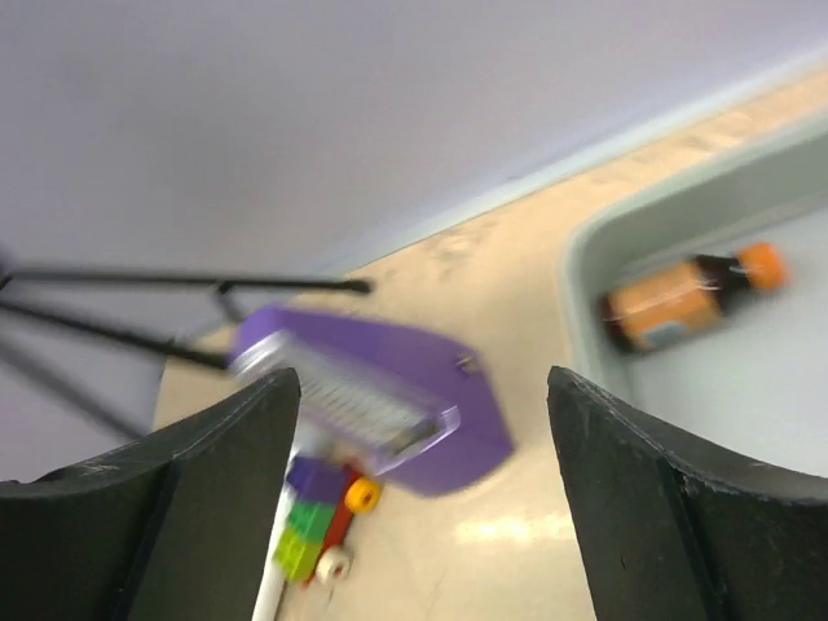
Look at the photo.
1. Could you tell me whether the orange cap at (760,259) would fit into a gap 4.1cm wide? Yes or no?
yes
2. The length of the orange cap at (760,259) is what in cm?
2.9cm
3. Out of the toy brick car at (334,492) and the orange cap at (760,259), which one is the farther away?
the toy brick car
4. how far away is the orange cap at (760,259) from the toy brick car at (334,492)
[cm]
35.2cm
